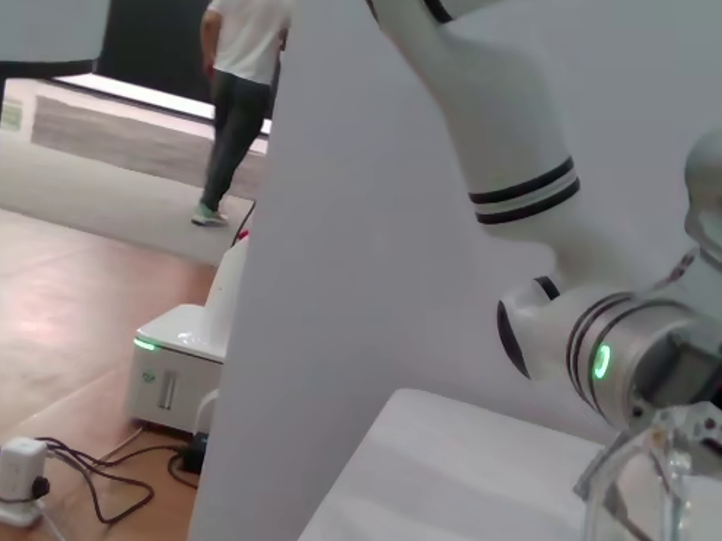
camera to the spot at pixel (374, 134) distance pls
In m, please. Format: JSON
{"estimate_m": 0.729}
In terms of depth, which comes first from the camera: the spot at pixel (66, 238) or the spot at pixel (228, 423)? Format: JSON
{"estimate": "spot at pixel (228, 423)"}
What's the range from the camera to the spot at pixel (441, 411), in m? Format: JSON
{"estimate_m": 0.711}
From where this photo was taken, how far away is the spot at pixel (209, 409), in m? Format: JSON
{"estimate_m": 1.806}
